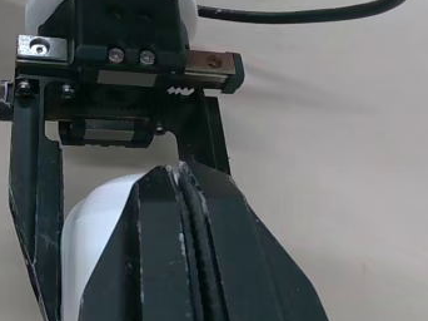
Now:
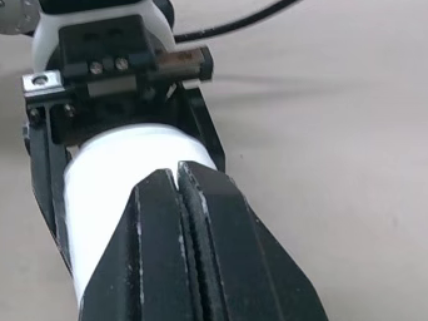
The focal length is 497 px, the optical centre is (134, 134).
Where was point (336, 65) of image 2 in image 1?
[341, 79]
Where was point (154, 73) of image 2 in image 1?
[178, 75]
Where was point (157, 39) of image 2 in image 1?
[186, 31]
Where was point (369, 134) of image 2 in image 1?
[358, 167]
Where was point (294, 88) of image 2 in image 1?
[295, 94]
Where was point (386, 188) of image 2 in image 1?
[361, 231]
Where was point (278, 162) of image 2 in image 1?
[262, 175]
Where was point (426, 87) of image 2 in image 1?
[422, 128]
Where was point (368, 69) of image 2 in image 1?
[372, 92]
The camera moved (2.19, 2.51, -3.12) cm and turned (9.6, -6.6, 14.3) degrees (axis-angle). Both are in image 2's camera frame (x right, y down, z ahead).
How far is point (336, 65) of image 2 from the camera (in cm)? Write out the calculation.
Same point in image 1: (341, 79)
Lens distortion: small
Corrected for the turn = (341, 79) rotated by (-9.6, 6.6, -14.3) degrees = (397, 102)
Shift in x = 397 − 336 = 61 px
Pixels from centre = 397 − 134 = 263 px
Depth = (focal length × move right − pixels from centre × move ahead) ÷ shift = (497 × 2.19 − 263 × (-3.12)) ÷ 61 = (1088.43 − (-820.56)) ÷ 61 = 1908.99 ÷ 61 = 31.3 cm
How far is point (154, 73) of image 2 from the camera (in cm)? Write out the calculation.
Same point in image 1: (178, 75)
Lens distortion: small
Corrected for the turn = (178, 75) rotated by (-9.6, 6.6, -14.3) degrees = (230, 141)
Shift in x = 230 − 154 = 76 px
Pixels from centre = 230 − 134 = 96 px
Depth = (focal length × move right − pixels from centre × move ahead) ÷ shift = (497 × 2.19 − 96 × (-3.12)) ÷ 76 = (1088.43 − (-299.52)) ÷ 76 = 1387.95 ÷ 76 = 18.3 cm
